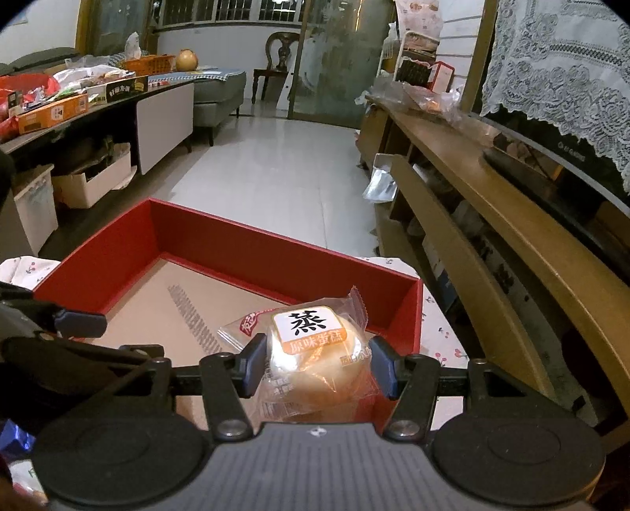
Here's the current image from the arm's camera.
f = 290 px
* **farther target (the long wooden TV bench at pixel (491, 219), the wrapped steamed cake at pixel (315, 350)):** the long wooden TV bench
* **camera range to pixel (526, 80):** 40.7 cm
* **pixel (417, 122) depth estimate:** 70.4 cm
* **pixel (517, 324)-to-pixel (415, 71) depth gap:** 81.6 cm
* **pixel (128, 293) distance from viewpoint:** 25.4 cm
